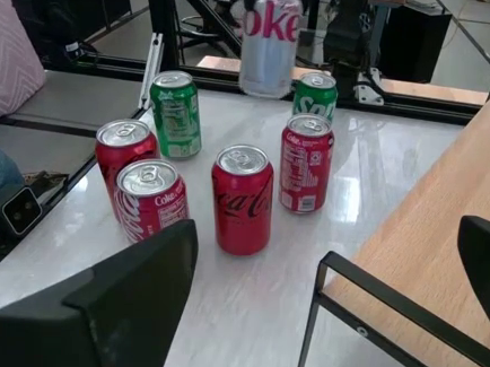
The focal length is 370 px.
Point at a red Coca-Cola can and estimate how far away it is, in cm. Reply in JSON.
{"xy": [242, 173], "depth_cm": 35.9}
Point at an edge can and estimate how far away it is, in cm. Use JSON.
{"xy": [316, 94], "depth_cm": 53.1}
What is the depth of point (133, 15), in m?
3.696
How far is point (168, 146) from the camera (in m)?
0.542
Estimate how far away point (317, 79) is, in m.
0.546
